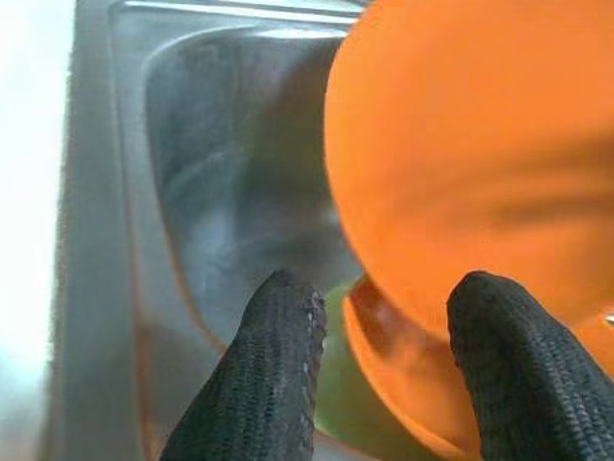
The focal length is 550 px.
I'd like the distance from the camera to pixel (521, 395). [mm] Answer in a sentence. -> The z-distance from the camera to pixel (521, 395) is 66 millimeters.
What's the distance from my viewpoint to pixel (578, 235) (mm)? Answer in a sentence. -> Looking through the camera, pixel (578, 235) is about 218 millimeters away.
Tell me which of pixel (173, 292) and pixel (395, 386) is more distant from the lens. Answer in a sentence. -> Of pixel (173, 292) and pixel (395, 386), the one sitting further away is pixel (395, 386).
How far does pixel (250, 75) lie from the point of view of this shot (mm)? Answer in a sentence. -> Pixel (250, 75) lies at roughly 397 millimeters from the camera.
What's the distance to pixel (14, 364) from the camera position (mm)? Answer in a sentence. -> The camera is separated from pixel (14, 364) by 148 millimeters.
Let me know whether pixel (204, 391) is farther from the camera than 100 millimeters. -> nope
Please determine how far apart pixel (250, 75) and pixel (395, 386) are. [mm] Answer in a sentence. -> The distance of pixel (250, 75) from pixel (395, 386) is about 242 millimeters.
